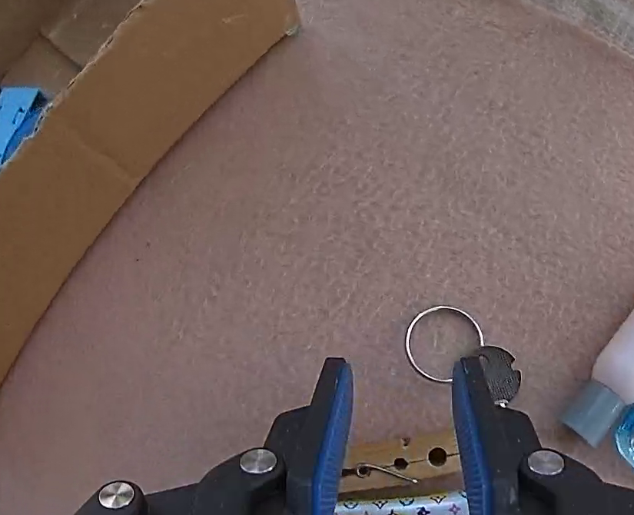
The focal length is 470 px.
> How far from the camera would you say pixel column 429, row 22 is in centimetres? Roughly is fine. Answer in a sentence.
It's 18cm away.
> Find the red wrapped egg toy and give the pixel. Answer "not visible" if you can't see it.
not visible
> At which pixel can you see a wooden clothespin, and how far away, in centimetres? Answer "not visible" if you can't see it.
column 399, row 461, 13cm
